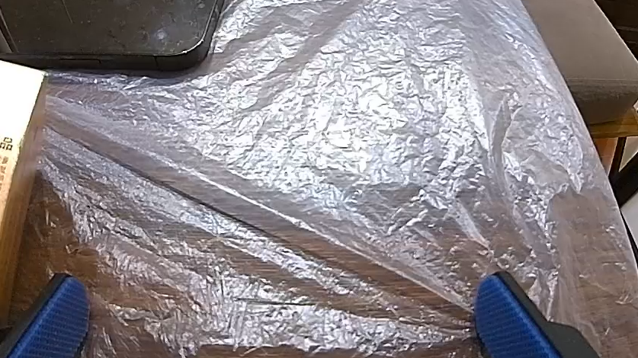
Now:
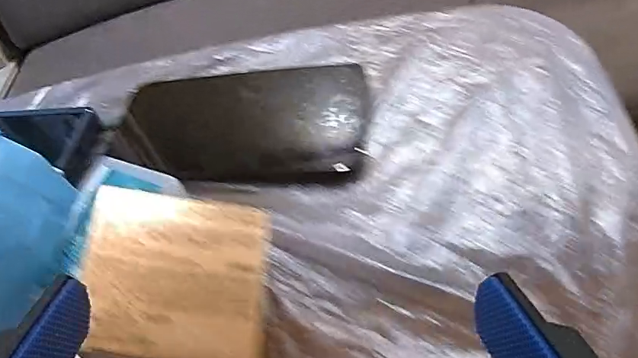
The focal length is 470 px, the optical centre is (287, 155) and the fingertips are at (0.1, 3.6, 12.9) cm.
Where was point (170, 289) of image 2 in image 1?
out of view
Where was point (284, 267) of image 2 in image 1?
[80, 170]
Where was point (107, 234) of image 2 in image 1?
out of view
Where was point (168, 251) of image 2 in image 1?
out of view
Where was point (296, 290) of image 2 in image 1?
[92, 202]
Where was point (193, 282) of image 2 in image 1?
out of view
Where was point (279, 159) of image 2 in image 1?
[102, 41]
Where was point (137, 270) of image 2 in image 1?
out of view
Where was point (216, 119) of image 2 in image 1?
out of view
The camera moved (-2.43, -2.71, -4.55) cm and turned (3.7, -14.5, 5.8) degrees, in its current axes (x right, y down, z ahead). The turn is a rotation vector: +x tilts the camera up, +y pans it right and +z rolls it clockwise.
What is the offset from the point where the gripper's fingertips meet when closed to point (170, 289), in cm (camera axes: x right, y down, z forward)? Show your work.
In image 1: out of view, so can't triangulate
Estimated depth ≈ 13.4 cm
Right of the camera ≈ -3.5 cm
Down from the camera ≈ 4.0 cm
From the fingertips = (right, down, depth) − fingertips = (-3.5, 4.0, 13.4) − (0.1, 3.6, 12.9) = (-3.6, 0.4, 0.5) cm
Between the fingers? maybe
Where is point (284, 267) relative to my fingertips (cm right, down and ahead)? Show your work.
In image 1: (80, 170)
Lens distortion: too large to triangulate
Estimated depth ≈ 18.8 cm
Right of the camera = (x − centre x) × depth / focal length = (284 − 287) × 18.8 / 470 = -0.1 cm
Down from the camera = (y − centre y) × depth / focal length = (267 − 155) × 18.8 / 470 = 4.5 cm
From the fingertips = (right, down, depth) − fingertips = (-0.1, 4.5, 18.8) − (0.1, 3.6, 12.9) = (-0.2, 0.9, 5.9) cm
Between the fingers? no
